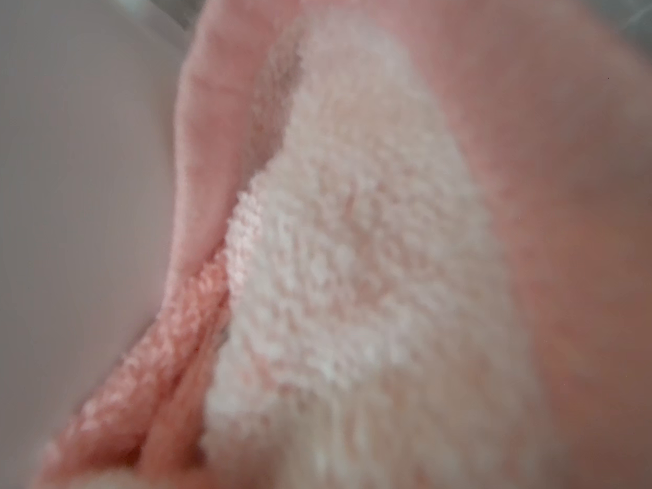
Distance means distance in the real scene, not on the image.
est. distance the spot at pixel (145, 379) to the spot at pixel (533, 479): 7.7 centimeters
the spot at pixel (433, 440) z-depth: 7.3 centimeters
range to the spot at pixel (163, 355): 6.7 centimeters
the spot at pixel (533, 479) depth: 7.5 centimeters
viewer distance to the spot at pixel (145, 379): 6.6 centimeters
